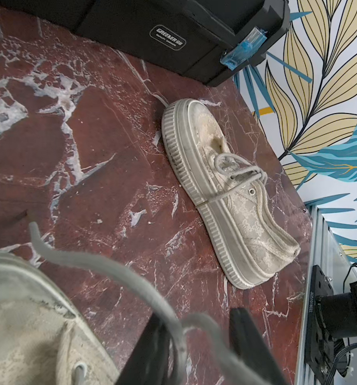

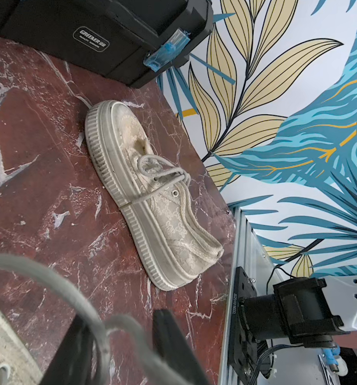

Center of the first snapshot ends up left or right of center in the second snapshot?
left
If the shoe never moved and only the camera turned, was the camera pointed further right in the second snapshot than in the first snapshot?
yes
